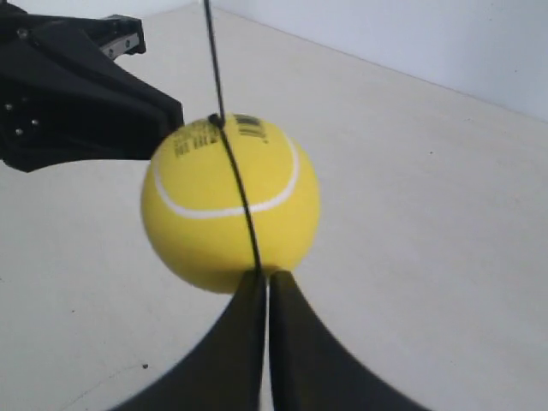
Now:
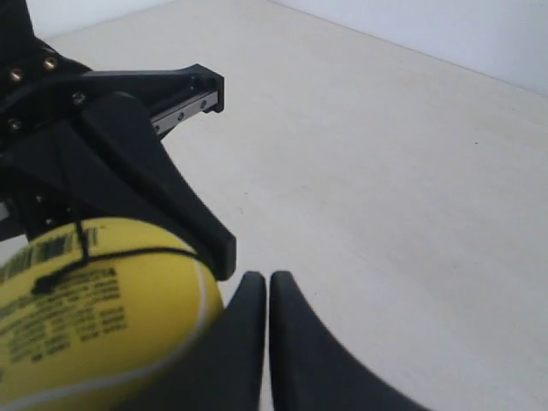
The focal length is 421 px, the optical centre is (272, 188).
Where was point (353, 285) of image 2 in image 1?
[308, 290]
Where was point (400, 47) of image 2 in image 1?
[363, 60]
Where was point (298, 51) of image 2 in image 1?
[265, 65]
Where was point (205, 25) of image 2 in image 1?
[176, 39]
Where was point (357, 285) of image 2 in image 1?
[312, 290]
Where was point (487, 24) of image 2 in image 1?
[442, 37]
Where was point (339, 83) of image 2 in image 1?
[304, 95]
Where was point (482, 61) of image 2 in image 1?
[439, 72]
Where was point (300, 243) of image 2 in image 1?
hidden
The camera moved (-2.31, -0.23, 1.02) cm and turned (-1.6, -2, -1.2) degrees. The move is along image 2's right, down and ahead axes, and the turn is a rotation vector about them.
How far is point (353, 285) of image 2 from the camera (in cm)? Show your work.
In image 1: (308, 290)
Lens distortion: small
Corrected for the turn = (308, 290) rotated by (1.6, 2, 1.2) degrees = (321, 279)
Parallax in x = 321 - 353 = -32 px
Pixels from centre = 321 - 272 = 49 px
Depth = (focal length · move right - pixels from centre · move ahead) / parallax = (421 · (-2.31) - 49 · 1.02) / (-32) = (-972.51 - 49.98) / (-32) = -1022.49 / (-32) = 32.0 cm
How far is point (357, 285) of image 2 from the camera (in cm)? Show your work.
In image 1: (312, 290)
Lens distortion: small
Corrected for the turn = (312, 290) rotated by (1.6, 2, 1.2) degrees = (325, 279)
Parallax in x = 325 - 357 = -32 px
Pixels from centre = 325 - 272 = 53 px
Depth = (focal length · move right - pixels from centre · move ahead) / parallax = (421 · (-2.31) - 53 · 1.02) / (-32) = (-972.51 - 54.06) / (-32) = -1026.57 / (-32) = 32.1 cm
